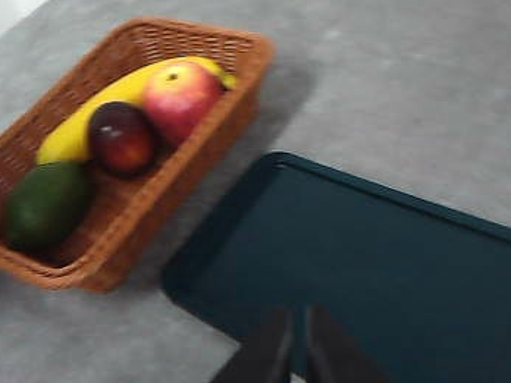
- Find the wicker basket at (128, 212) in the image. Is the dark teal rectangular tray at (448, 295) to the right or left of it?
[A] right
[B] left
- A
- With respect to the picture, does the dark teal rectangular tray at (448, 295) head down or up to reach the wicker basket at (128, 212)?
[A] down
[B] up
- B
- If the camera-carrying gripper advances 15 centimeters, do the fingertips stop short of the point even with the wicker basket at (128, 212)?
[A] Yes
[B] No
- A
